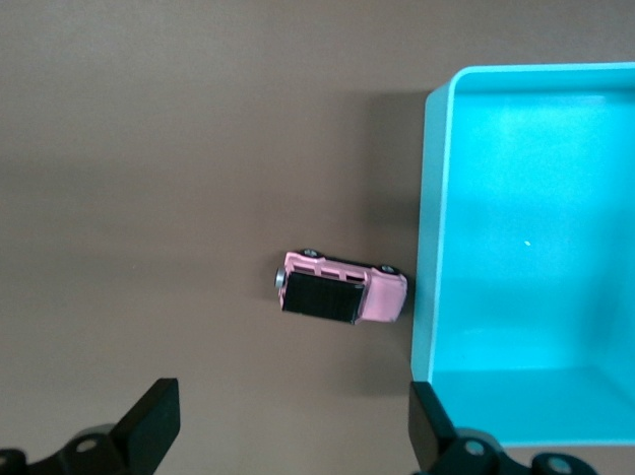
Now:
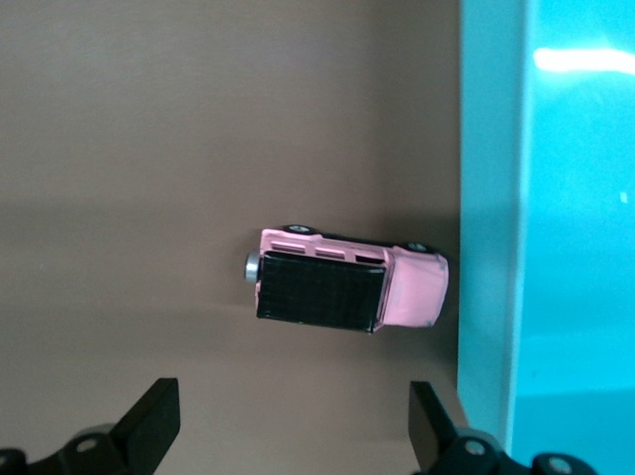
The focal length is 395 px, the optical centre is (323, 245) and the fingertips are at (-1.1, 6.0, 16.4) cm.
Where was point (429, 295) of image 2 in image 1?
[392, 302]
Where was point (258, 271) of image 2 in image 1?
[283, 281]
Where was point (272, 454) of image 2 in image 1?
[280, 403]
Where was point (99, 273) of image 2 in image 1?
[172, 274]
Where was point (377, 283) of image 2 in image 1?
[359, 294]
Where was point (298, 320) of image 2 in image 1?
[307, 313]
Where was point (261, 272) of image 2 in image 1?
[285, 282]
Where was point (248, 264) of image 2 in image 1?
[277, 276]
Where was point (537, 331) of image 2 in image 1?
[464, 327]
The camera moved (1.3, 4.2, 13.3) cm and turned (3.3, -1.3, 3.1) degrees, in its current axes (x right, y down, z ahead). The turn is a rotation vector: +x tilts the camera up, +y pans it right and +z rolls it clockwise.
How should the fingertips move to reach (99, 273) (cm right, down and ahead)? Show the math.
In image 1: (172, 274)
Lens distortion: small
With the camera's turn undone = (172, 274) rotated by (-3.3, 1.3, -3.1) degrees = (184, 305)
Parallax in x = 184 - 99 = 85 px
Pixels from centre = 184 - 323 = -139 px
Depth = (focal length · move right - pixels from centre · move ahead) / parallax = (395 · 1.3 - (-139) · 13.3) / 85 = (513.5 - (-1848.7)) / 85 = 2362.2 / 85 = 27.8 cm
Right of the camera ≈ -16.0 cm
Down from the camera ≈ 2.0 cm
From the fingertips = (right, down, depth) - fingertips = (-16.0, 2.0, 27.8) - (-1.1, 6.0, 16.4) = (-14.9, -4.0, 11.4) cm
Between the fingers? no
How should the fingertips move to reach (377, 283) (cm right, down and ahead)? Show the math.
In image 1: (359, 294)
Lens distortion: small
With the camera's turn undone = (359, 294) rotated by (-3.3, 1.3, -3.1) degrees = (372, 315)
Parallax in y = 315 - 283 = 32 px
Pixels from centre = 315 - 245 = 70 px
Depth = (focal length · move down - pixels from centre · move ahead) / parallax = (395 · 4.2 - 70 · 13.3) / 32 = (1659 - 931) / 32 = 728 / 32 = 22.8 cm
Right of the camera = (x - centre x) · depth / focal length = (377 - 323) · 22.8 / 395 = 3.1 cm
Down from the camera = (y - centre y) · depth / focal length = (283 - 245) · 22.8 / 395 = 2.2 cm
From the fingertips = (right, down, depth) - fingertips = (3.1, 2.2, 22.8) - (-1.1, 6.0, 16.4) = (4.2, -3.8, 6.4) cm
Between the fingers? no
